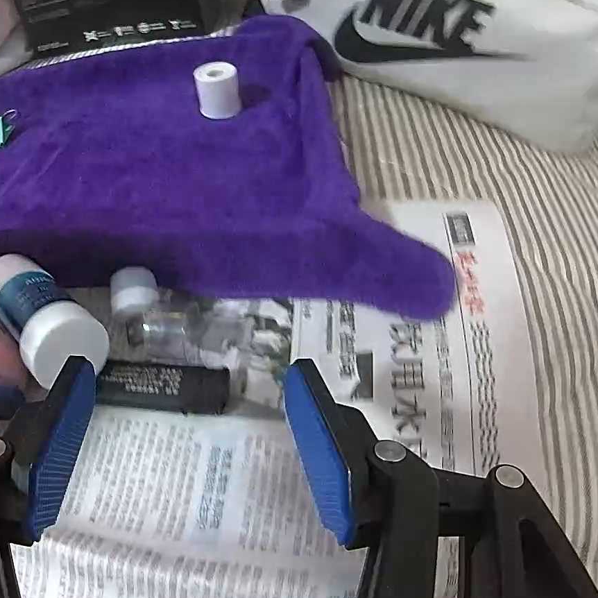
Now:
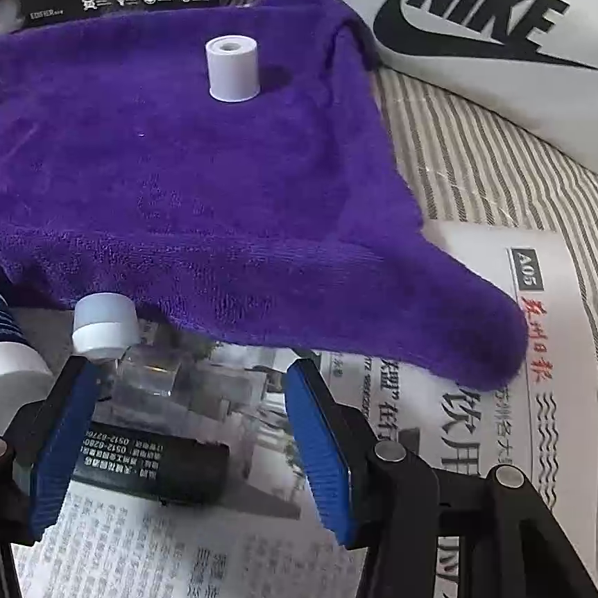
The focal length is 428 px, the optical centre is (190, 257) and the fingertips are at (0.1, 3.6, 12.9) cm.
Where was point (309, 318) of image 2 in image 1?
[285, 278]
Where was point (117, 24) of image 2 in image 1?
[121, 58]
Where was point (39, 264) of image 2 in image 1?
[77, 254]
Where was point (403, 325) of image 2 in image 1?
[356, 278]
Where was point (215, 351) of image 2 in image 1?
[216, 305]
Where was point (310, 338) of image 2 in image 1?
[285, 291]
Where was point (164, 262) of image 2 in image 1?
[173, 247]
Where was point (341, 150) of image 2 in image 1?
[305, 152]
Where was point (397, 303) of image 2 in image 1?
[351, 263]
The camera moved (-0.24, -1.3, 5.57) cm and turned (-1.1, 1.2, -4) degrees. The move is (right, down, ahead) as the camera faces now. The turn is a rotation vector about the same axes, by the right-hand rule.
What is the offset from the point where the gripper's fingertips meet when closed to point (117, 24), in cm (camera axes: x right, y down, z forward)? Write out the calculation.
In image 1: (121, 58)
Lens distortion: too large to triangulate
Depth by eye ≈ 26.6 cm
Right of the camera ≈ -5.1 cm
Down from the camera ≈ -16.4 cm
From the fingertips = (right, down, depth) - fingertips = (-5.1, -16.4, 26.6) - (0.1, 3.6, 12.9) = (-5.2, -20.0, 13.7) cm
Is that point where the fingertips would close? no
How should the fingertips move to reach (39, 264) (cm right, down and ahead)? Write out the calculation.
In image 1: (77, 254)
Lens distortion: too large to triangulate
Depth by eye ≈ 14.3 cm
Right of the camera ≈ -5.3 cm
Down from the camera ≈ 0.2 cm
From the fingertips = (right, down, depth) - fingertips = (-5.3, 0.2, 14.3) - (0.1, 3.6, 12.9) = (-5.4, -3.4, 1.4) cm
Is that point where the fingertips would close? no
